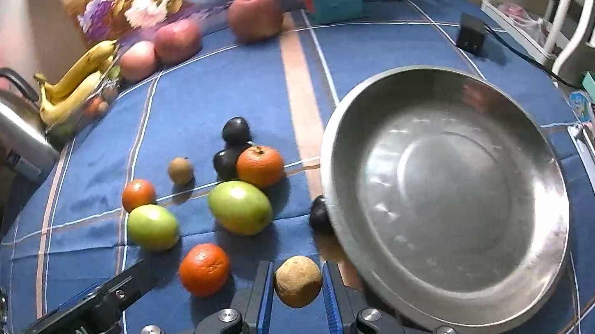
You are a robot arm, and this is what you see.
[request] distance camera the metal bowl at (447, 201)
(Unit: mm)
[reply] ~178 mm.
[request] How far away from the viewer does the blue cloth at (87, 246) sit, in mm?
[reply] ~222 mm.
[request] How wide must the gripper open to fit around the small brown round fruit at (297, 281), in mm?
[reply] ~23 mm.
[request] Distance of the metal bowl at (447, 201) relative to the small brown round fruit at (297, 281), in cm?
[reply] ~14.6 cm.
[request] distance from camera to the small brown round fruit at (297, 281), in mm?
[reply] ~107 mm.
